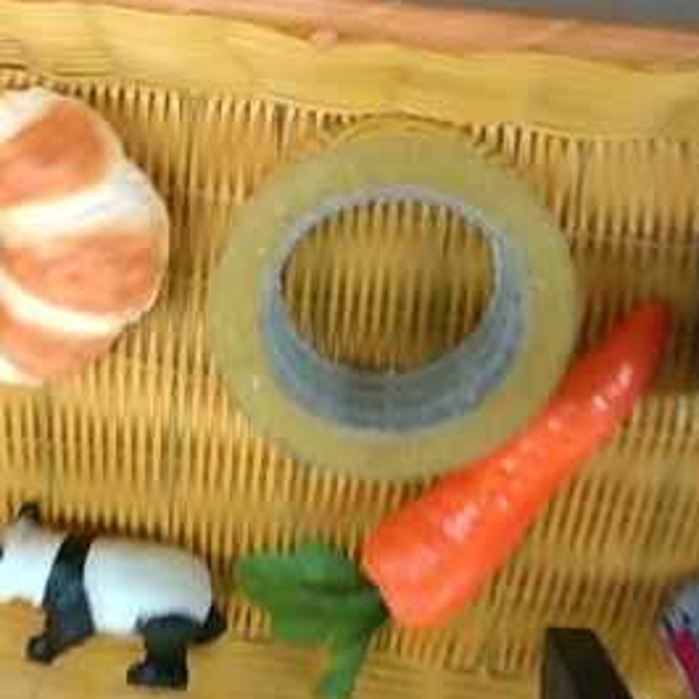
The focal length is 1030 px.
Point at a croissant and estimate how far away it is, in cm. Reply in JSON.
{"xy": [75, 230], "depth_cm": 30.7}
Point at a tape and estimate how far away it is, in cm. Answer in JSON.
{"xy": [367, 423], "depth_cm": 33.2}
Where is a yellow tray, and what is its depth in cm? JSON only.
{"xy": [655, 138], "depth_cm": 33.7}
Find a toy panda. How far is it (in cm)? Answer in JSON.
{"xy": [146, 592], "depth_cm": 36.7}
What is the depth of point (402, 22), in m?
0.273
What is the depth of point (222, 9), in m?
0.276
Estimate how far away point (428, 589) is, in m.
0.354
